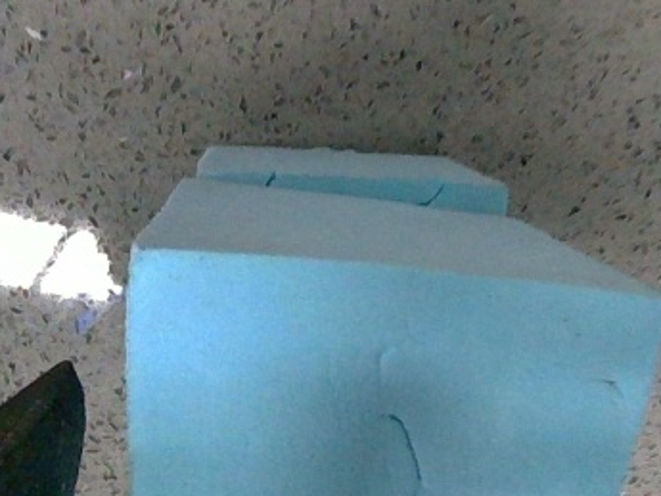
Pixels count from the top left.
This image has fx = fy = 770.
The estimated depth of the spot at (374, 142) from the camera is 19.5cm.
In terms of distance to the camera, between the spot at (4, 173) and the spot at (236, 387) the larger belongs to the spot at (4, 173).
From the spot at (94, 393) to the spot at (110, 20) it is 9.5cm.
